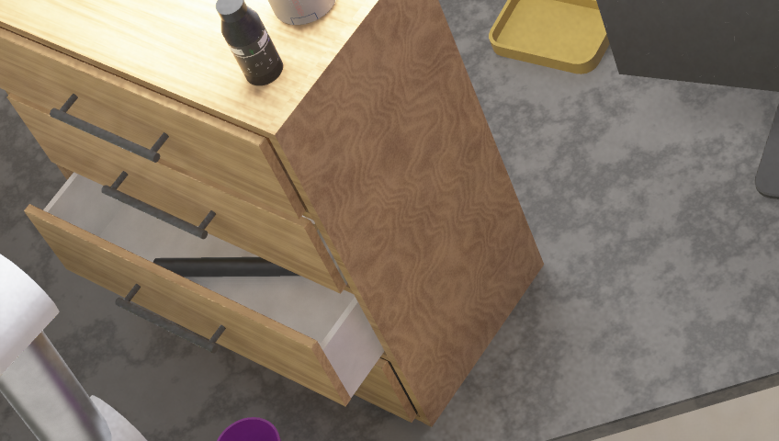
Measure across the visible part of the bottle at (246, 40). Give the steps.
Real size ~ 4.2 cm
Opposite edges: (230, 49), (265, 30)
Size in pixels = sqrt((265 - 230)**2 + (49 - 30)**2) = 40 px
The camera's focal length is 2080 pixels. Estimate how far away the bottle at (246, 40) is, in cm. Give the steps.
Depth = focal length * real size / size in pixels = 2080 * 4.2 / 40 = 218.4 cm
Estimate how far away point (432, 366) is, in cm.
257.8
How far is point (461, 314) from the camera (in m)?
2.594
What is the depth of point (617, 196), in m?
2.755
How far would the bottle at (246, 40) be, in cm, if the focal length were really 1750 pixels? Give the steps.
Depth = focal length * real size / size in pixels = 1750 * 4.2 / 40 = 183.8 cm
